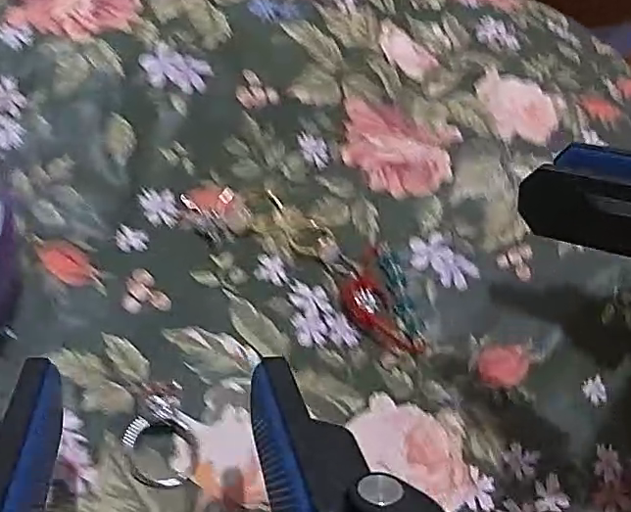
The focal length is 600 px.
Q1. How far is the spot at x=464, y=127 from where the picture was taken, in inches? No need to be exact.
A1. about 11 in

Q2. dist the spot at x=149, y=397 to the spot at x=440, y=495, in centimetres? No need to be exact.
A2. about 10 cm

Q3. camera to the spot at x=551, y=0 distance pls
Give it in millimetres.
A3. about 2031 mm

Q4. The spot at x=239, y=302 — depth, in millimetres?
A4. about 201 mm

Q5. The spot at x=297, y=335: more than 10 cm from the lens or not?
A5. yes

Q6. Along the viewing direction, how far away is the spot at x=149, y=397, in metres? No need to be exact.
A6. about 0.17 m

